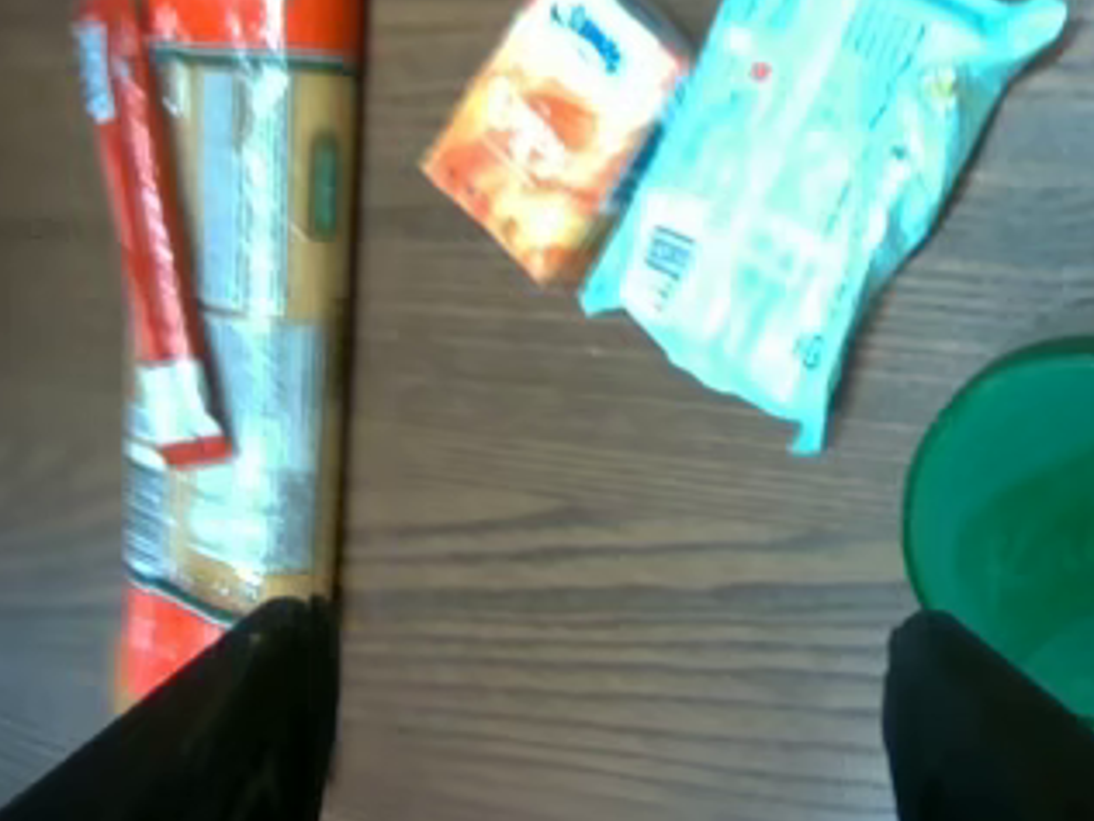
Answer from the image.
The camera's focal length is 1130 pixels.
**Question:** Is there more horizontal room between the teal packet at column 863, row 60 and the right edge of the photo than between it and the left edge?
**Answer:** no

**Question:** After swapping the small orange packet at column 555, row 119 with the teal packet at column 863, row 60, is the small orange packet at column 555, row 119 on the left or right side of the teal packet at column 863, row 60, as seen by the camera?
**Answer:** right

